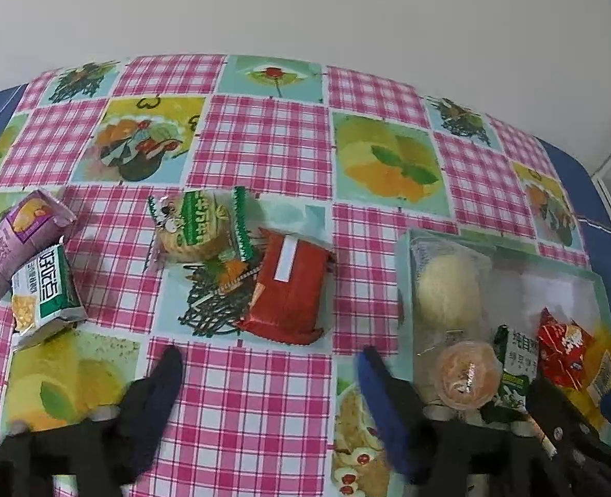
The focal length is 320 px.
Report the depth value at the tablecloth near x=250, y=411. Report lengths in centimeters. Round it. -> about 18 centimeters
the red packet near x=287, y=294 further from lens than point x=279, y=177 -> no
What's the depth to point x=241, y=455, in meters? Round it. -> about 0.16 meters
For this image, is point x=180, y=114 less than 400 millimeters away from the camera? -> yes
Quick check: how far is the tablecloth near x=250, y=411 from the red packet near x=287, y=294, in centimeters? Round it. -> about 8 centimeters
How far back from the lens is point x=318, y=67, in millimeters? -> about 343 millimeters
